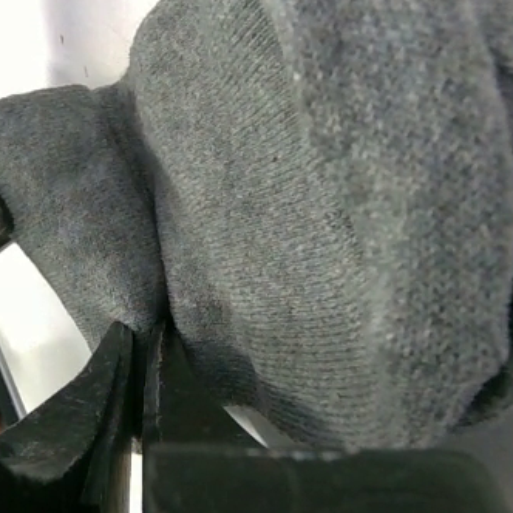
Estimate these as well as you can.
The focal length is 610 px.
The side offset from the fingertips to the grey sock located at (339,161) works out to 1 in to the right.
